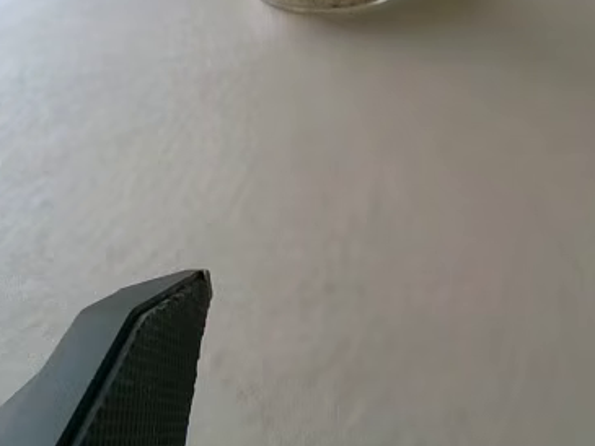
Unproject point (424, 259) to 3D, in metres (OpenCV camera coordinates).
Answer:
(0.029, 0.008, 0.142)

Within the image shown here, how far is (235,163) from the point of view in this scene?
0.170 metres

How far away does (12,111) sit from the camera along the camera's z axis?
193 mm

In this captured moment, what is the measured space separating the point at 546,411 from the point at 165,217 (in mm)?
97

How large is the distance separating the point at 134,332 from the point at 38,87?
147mm

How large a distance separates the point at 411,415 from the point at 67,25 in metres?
0.177

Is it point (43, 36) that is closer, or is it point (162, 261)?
point (162, 261)

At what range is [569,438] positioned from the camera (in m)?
0.108

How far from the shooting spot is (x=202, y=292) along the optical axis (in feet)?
0.355

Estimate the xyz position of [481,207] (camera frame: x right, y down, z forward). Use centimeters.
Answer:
(4.4, -0.4, 15.1)

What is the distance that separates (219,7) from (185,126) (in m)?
0.064

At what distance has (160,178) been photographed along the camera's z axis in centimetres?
16.9

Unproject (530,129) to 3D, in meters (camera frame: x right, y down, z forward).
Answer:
(0.063, -0.025, 0.169)

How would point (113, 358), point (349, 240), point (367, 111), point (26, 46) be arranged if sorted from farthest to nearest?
point (26, 46) > point (367, 111) > point (349, 240) > point (113, 358)

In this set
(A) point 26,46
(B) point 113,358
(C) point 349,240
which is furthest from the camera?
(A) point 26,46

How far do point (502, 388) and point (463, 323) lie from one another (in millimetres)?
17

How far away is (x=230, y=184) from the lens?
16.4 centimetres

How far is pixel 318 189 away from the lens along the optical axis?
0.160 meters

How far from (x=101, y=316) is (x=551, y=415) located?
0.080m

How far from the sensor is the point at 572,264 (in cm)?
13.6

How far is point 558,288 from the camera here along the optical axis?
0.132 meters

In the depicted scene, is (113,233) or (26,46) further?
(26,46)
